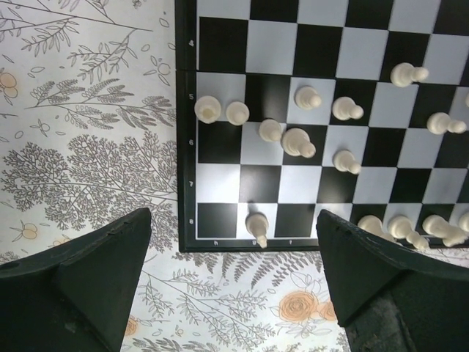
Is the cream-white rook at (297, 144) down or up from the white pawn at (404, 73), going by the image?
Down
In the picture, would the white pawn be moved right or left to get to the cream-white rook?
Left
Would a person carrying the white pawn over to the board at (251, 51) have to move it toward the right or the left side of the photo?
Left
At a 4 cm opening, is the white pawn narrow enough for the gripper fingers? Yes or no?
Yes
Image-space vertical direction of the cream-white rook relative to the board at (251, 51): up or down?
Down
